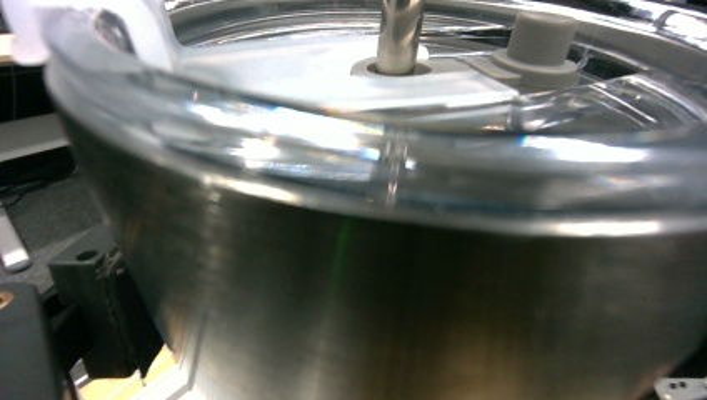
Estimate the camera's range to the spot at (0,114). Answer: 1481 millimeters
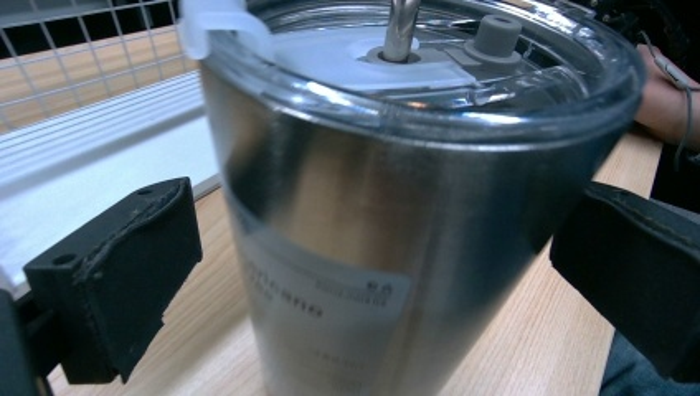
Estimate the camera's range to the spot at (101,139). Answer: 284 millimeters
